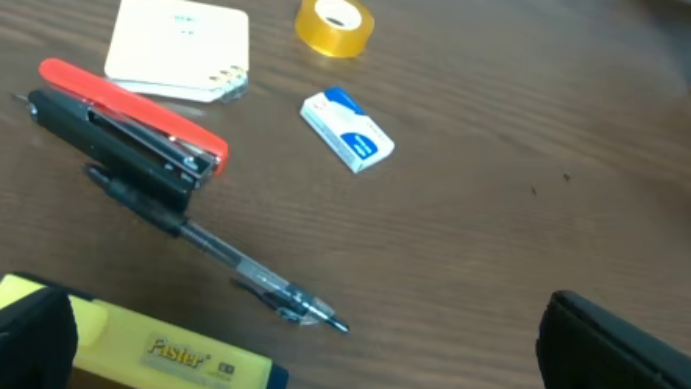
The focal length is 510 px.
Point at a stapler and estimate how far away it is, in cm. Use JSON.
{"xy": [166, 153], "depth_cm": 24.3}
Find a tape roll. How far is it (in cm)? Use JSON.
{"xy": [336, 22], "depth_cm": 35.8}
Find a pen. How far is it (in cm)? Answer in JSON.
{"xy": [301, 308], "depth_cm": 22.7}
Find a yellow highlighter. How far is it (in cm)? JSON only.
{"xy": [138, 350], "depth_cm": 18.9}
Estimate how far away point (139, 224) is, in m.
0.237
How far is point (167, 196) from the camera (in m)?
0.235
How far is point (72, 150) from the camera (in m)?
0.250
